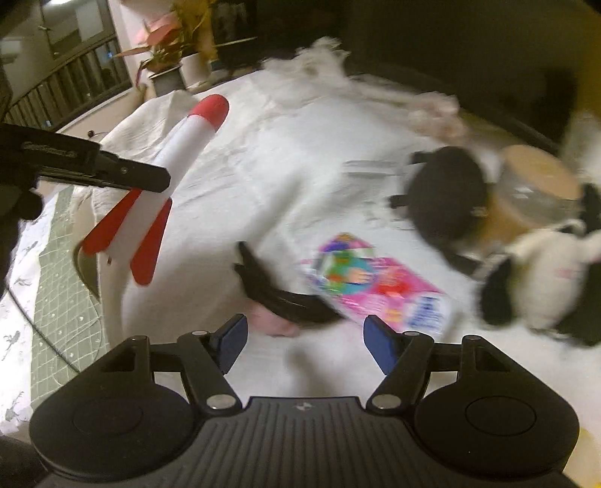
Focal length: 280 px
lens-to-surface at (101, 163) distance (inches): 5
lens-to-surface at (347, 200) distance (inches): 11
lens-to-surface at (326, 347) distance (inches): 7
lens-to-surface at (301, 138) distance (inches): 13
